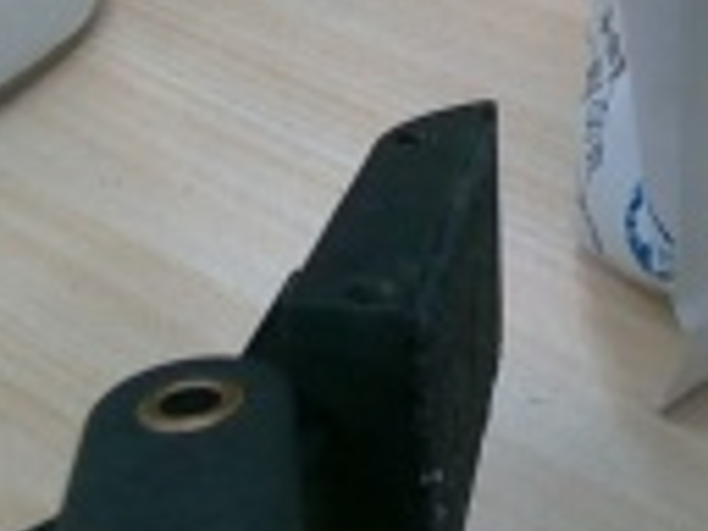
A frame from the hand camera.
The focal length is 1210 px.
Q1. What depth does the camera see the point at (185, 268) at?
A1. ~20.2 centimetres.

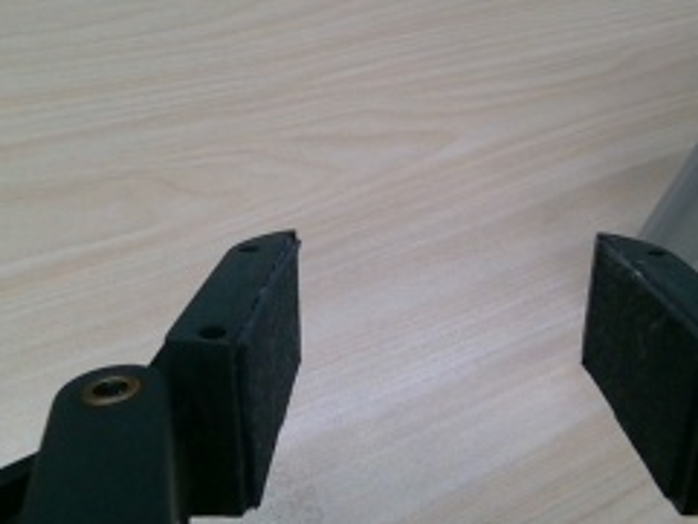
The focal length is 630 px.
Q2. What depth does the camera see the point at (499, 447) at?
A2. ~17.2 centimetres.

